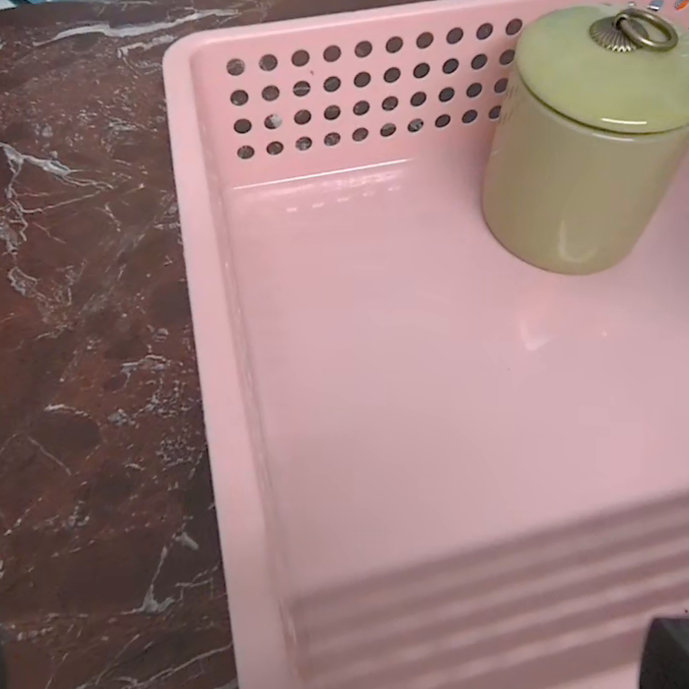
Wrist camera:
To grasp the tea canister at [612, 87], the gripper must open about 73mm.
